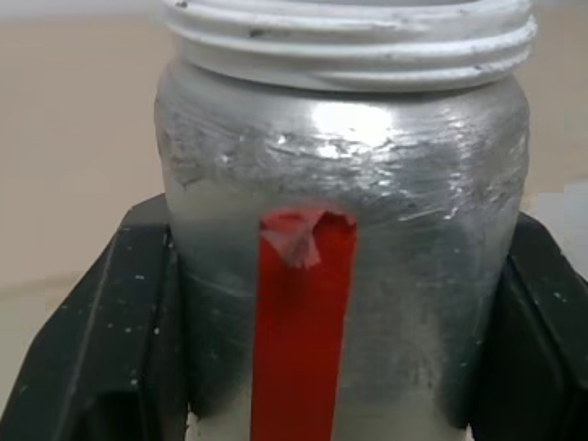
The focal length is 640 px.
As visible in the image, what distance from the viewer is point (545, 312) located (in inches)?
2.68

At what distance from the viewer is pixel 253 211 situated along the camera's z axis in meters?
0.063

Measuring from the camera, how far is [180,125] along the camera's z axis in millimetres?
66

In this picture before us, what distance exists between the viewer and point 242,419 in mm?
76

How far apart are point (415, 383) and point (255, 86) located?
36mm

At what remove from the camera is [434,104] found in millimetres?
61

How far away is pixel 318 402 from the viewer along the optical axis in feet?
0.221

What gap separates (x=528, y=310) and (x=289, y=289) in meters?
0.027

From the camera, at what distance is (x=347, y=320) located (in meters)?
0.066

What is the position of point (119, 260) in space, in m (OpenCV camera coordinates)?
(-0.020, 0.004, 0.072)

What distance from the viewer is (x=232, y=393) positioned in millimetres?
75

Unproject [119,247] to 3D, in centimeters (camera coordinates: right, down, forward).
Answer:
(-2.0, 0.3, 7.3)

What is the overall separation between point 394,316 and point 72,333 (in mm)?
33

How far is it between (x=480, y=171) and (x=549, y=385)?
0.022m

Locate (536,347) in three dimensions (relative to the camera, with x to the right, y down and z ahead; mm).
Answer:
(24, 13, 67)

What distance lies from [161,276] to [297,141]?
0.074 ft

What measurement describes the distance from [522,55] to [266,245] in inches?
1.27

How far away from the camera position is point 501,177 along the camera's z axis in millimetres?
65
